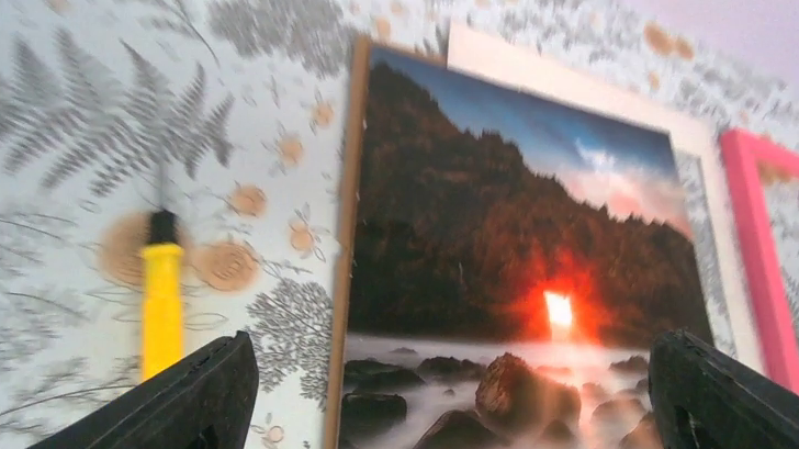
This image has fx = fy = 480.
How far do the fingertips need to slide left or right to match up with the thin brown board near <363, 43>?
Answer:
left: 64 millimeters
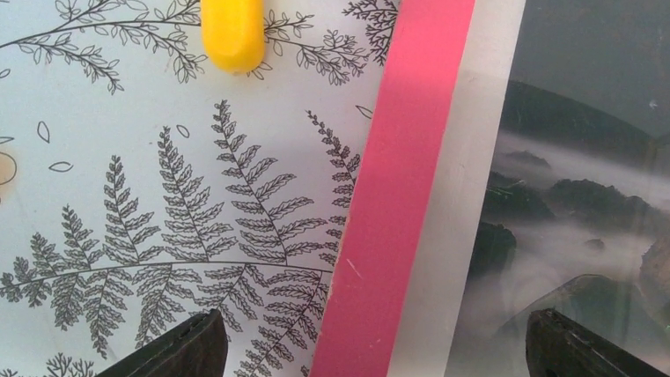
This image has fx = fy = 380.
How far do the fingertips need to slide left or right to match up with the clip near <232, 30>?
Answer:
left: 41 millimeters
